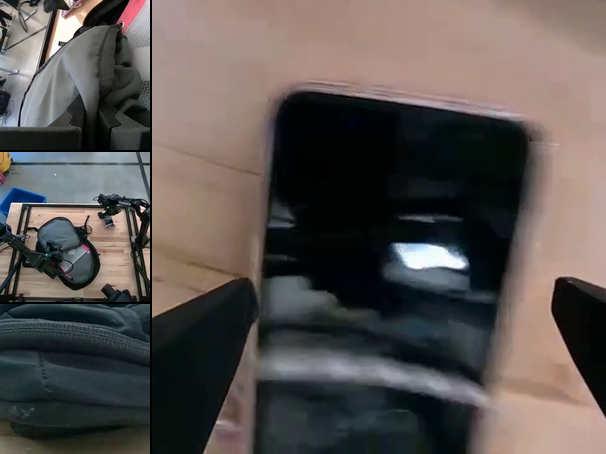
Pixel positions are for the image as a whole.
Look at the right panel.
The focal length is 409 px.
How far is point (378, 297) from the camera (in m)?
0.126
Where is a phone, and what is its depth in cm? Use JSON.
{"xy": [387, 264], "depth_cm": 12.3}
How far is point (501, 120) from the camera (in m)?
0.116
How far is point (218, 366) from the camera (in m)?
0.088
